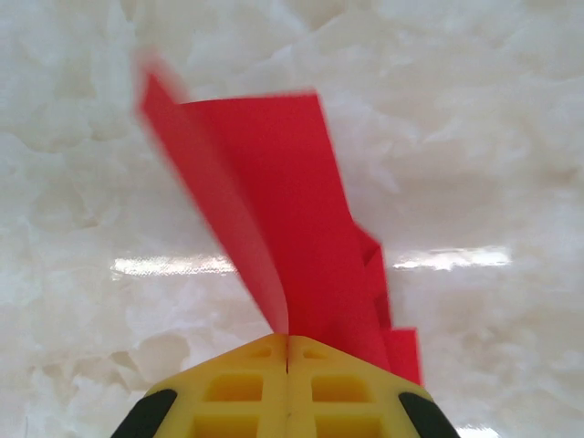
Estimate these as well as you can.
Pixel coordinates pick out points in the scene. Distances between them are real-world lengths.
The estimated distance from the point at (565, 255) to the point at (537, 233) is 17 millimetres.
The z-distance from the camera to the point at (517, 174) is 171 millimetres.
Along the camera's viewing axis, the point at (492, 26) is 174 millimetres out.
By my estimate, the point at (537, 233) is 170 millimetres from the camera.
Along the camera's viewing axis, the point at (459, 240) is 172 millimetres out.
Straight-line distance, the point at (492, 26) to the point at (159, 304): 214 millimetres.
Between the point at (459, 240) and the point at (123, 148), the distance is 173 millimetres.
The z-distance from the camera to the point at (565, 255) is 169 millimetres.
